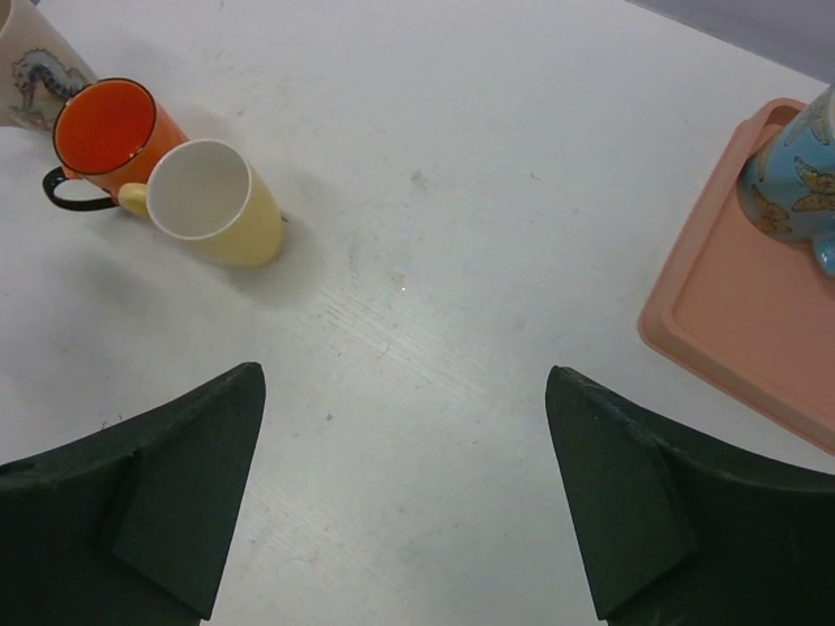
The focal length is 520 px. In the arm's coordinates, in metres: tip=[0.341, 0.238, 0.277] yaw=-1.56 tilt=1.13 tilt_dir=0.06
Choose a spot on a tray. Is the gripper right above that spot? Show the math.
Tray: pixel (740, 305)
Where the gripper would land: (446, 421)
Error right in the picture ≈ 0.231 m
Error up in the picture ≈ 0.085 m
Picture right, in the arm's axes = (cos(yaw), sin(yaw)) = (cos(-1.56), sin(-1.56)) = (0.011, -1.000)
Picture up, in the arm's axes = (-sin(yaw), cos(yaw)) = (1.000, 0.011)
Move = error right × picture right + error up × picture up = 0.231 × (0.011, -1.000) + 0.085 × (1.000, 0.011) = (0.088, -0.230) m
New position = tip + move = (0.341, 0.238) + (0.088, -0.230) = (0.429, 0.008) m
Length of the move = √(0.088² + (-0.230)²) = 0.246 m
Lined up (within 0.02 m)? 0.246 ≥ 0.02, so no
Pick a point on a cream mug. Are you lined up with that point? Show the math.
Cream mug: pixel (204, 196)
Where the gripper would land: (446, 421)
Error right in the picture ≈ -0.193 m
Error up in the picture ≈ 0.177 m
Picture right, in the arm's axes = (cos(yaw), sin(yaw)) = (cos(-1.56), sin(-1.56)) = (0.011, -1.000)
Picture up, in the arm's axes = (-sin(yaw), cos(yaw)) = (1.000, 0.011)
Move = error right × picture right + error up × picture up = -0.193 × (0.011, -1.000) + 0.177 × (1.000, 0.011) = (0.175, 0.195) m
New position = tip + move = (0.341, 0.238) + (0.175, 0.195) = (0.516, 0.433) m
Length of the move = √(0.175² + 0.195²) = 0.262 m
Lined up (within 0.02 m)? 0.262 ≥ 0.02, so no
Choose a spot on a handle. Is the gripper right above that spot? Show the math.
Handle: pixel (56, 176)
Where the gripper would land: (446, 421)
Error right in the picture ≈ -0.312 m
Error up in the picture ≈ 0.191 m
Picture right, in the arm's axes = (cos(yaw), sin(yaw)) = (cos(-1.56), sin(-1.56)) = (0.011, -1.000)
Picture up, in the arm's axes = (-sin(yaw), cos(yaw)) = (1.000, 0.011)
Move = error right × picture right + error up × picture up = -0.312 × (0.011, -1.000) + 0.191 × (1.000, 0.011) = (0.188, 0.314) m
New position = tip + move = (0.341, 0.238) + (0.188, 0.314) = (0.529, 0.552) m
Length of the move = √(0.188² + 0.314²) = 0.366 m
Lined up (within 0.02 m)? 0.366 ≥ 0.02, so no
